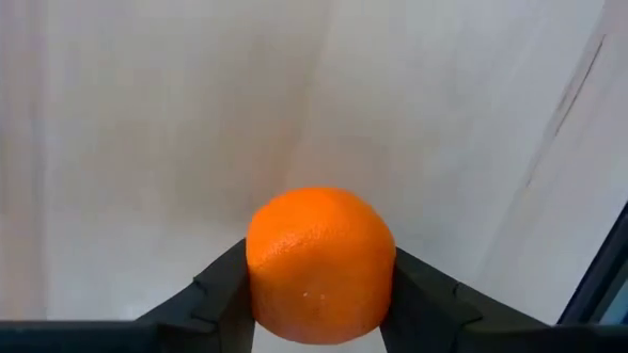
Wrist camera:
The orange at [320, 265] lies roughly 0.029m from the fingertips.
